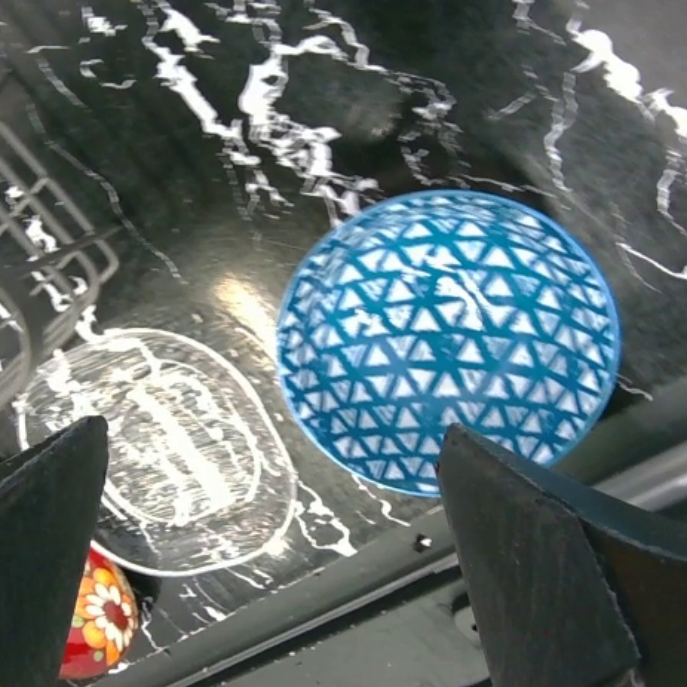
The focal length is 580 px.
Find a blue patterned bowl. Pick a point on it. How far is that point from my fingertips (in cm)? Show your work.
Where the fingertips would meet: at (267, 438), depth ≈ 14.9 cm
Blue patterned bowl: at (447, 340), depth ≈ 20.1 cm
Ahead = object depth - fingertip depth = 20.1 - 14.9 = 5.2 cm
Right of the fingertips ≈ 6.1 cm
Down from the fingertips ≈ -2.7 cm
Distance = √(ahead² + right² + down²) = √(5.2² + 6.1² + (-2.7)²) = 8.5 cm
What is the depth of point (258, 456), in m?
0.312
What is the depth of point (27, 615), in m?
0.103
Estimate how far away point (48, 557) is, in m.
0.112
